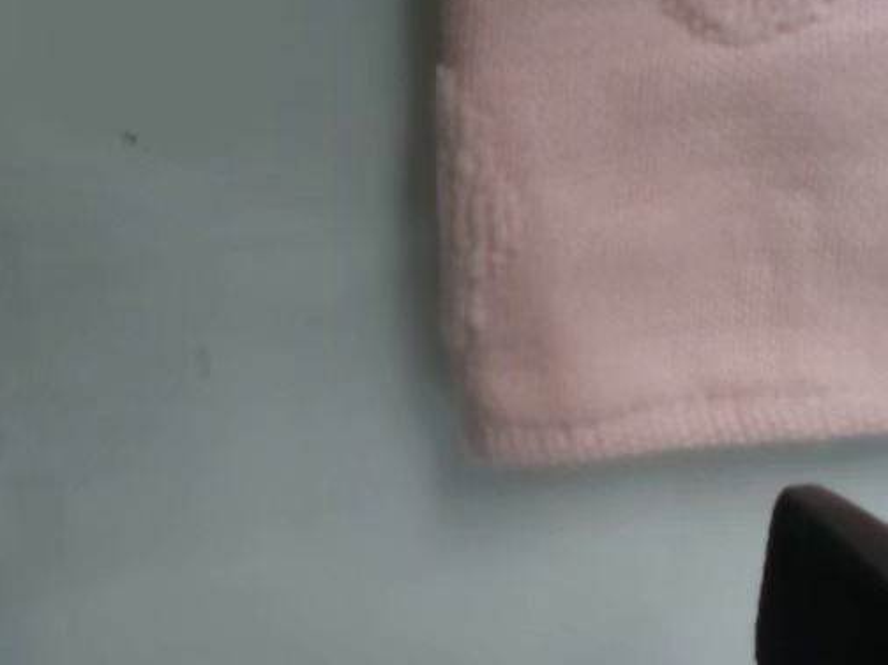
From the end effector fingertips to the pink towel seen at x=661, y=205 it is 54 mm.
